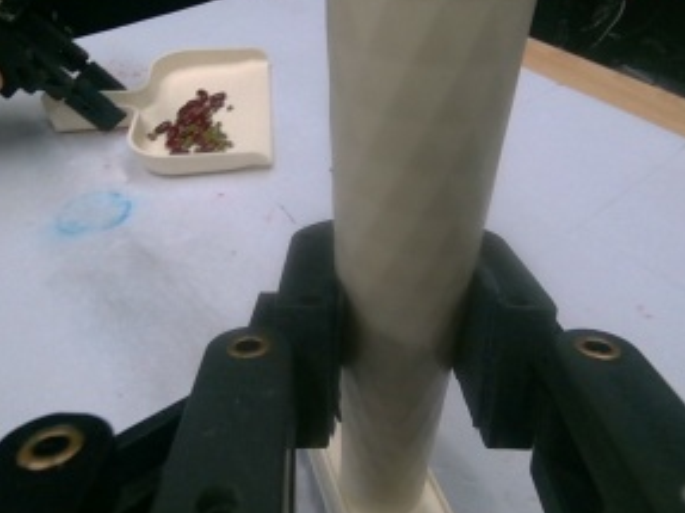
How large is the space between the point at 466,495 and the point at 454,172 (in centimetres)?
17.7

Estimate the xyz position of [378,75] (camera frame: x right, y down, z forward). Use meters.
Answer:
(0.004, -0.022, 0.062)

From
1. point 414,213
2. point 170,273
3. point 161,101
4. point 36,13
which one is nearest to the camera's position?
point 414,213

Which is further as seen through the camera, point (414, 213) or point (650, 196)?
point (650, 196)

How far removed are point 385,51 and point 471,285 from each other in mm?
42

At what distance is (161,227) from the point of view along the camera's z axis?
1.121ft

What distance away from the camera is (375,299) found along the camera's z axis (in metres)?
0.082

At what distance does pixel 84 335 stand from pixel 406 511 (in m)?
0.213

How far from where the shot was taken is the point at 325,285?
0.270 feet

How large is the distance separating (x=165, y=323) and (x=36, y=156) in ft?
0.703

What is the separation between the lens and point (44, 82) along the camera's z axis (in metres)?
0.362

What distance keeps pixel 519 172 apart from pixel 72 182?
12.74 inches

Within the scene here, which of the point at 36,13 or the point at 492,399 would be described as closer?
the point at 492,399

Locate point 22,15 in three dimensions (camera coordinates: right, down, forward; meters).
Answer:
(-0.230, -0.174, 0.372)

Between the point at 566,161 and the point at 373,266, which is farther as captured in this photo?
the point at 566,161

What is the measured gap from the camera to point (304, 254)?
0.092 metres

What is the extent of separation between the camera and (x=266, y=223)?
0.341m

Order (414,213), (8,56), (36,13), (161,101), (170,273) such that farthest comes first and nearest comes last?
(161,101), (36,13), (8,56), (170,273), (414,213)

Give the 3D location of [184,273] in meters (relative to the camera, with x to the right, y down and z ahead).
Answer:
(-0.094, 0.010, 0.313)

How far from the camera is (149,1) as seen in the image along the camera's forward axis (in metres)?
1.207

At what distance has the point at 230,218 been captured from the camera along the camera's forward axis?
346mm

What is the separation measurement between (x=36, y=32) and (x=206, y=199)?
0.186 metres

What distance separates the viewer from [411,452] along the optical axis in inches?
4.40
